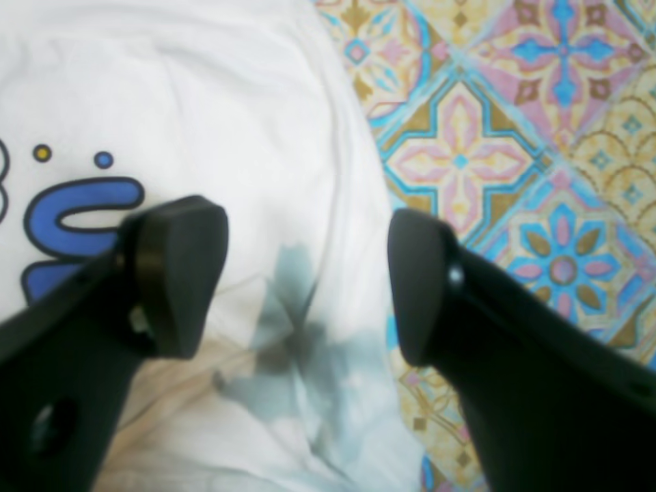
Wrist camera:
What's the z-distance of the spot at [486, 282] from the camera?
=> Somewhere near 3.1 inches.
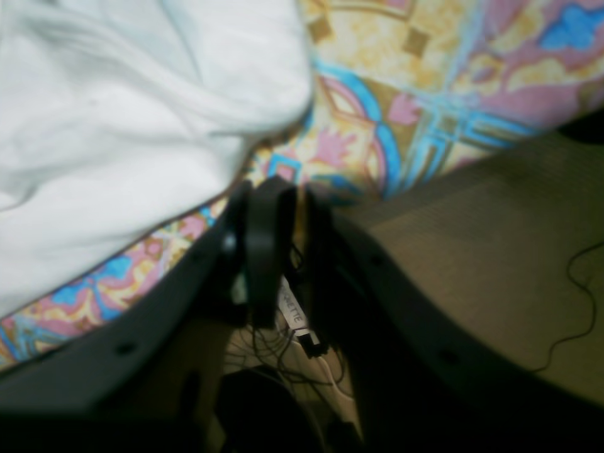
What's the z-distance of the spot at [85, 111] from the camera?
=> Somewhere near 5.3 inches.
